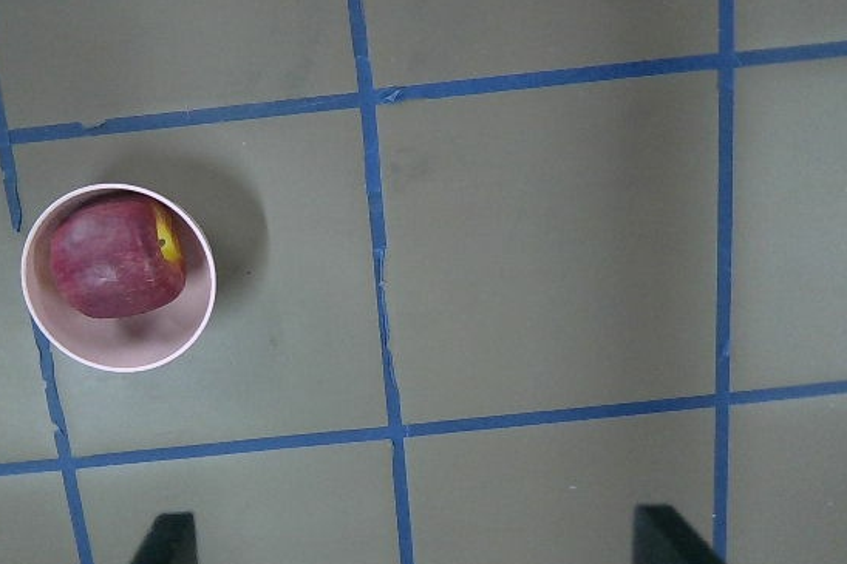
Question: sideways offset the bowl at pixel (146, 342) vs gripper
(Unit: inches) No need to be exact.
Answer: Left by 6 in.

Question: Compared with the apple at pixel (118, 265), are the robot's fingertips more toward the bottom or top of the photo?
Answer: Bottom.

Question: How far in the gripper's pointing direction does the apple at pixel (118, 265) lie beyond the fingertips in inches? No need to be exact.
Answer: 11 in.

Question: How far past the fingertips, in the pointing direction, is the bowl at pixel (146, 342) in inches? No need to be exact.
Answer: 12 in.

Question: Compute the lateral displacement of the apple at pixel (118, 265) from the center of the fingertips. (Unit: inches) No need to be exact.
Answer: Left by 6 in.

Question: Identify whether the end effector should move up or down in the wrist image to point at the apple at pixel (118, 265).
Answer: Up.

